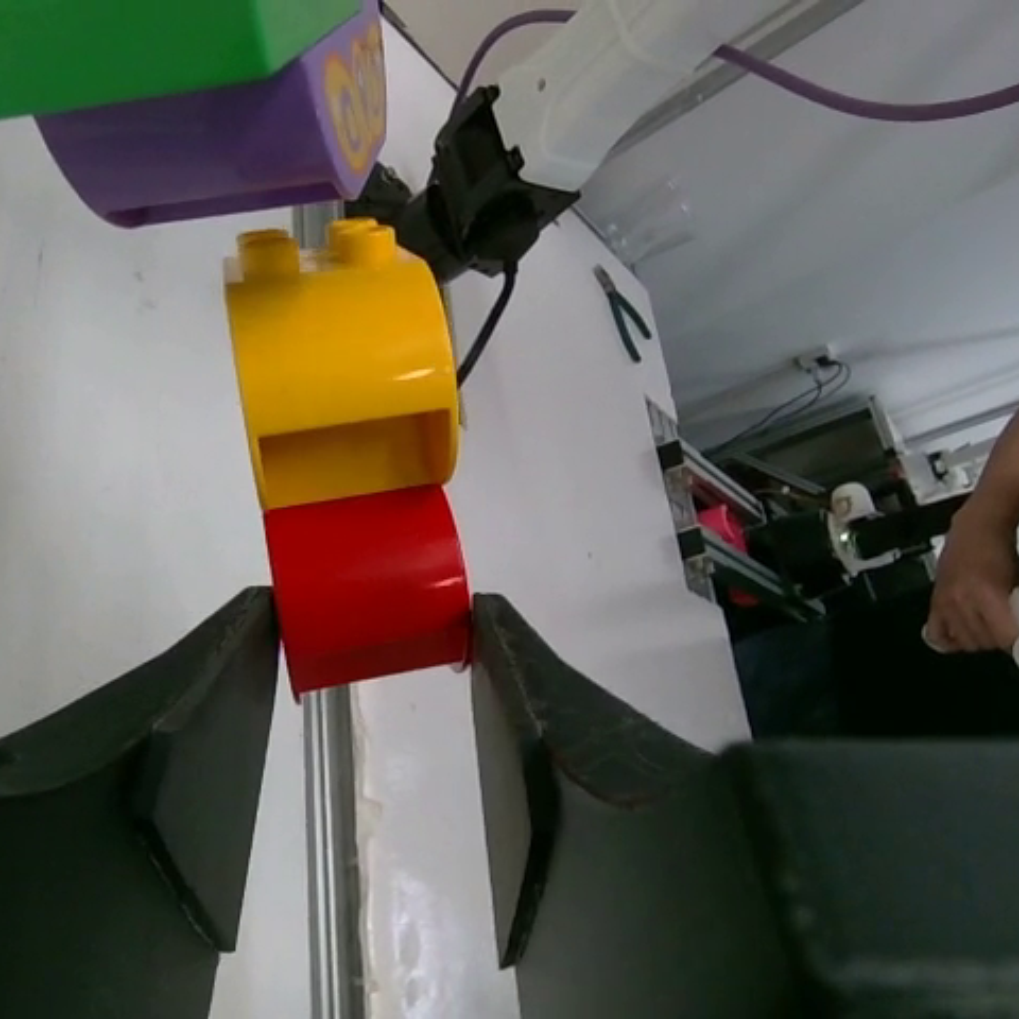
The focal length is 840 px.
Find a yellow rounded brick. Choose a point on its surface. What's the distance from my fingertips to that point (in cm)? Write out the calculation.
Where the fingertips would meet: pixel (372, 611), depth ~ 14.9 cm
Yellow rounded brick: pixel (344, 366), depth ~ 12.2 cm
Forward = object depth - fingertip depth = 12.2 - 14.9 = -2.7 cm
Right of the fingertips ~ -0.3 cm
Down from the fingertips ~ -3.9 cm
Distance = sqrt(forward**2 + right**2 + down**2) = sqrt((-2.7)**2 + (-0.3)**2 + (-3.9)**2) = 4.8 cm
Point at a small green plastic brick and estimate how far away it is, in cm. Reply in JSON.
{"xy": [1, 58], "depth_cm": 7.3}
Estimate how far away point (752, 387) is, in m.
2.722
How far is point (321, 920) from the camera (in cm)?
37.7
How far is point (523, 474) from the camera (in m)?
0.665
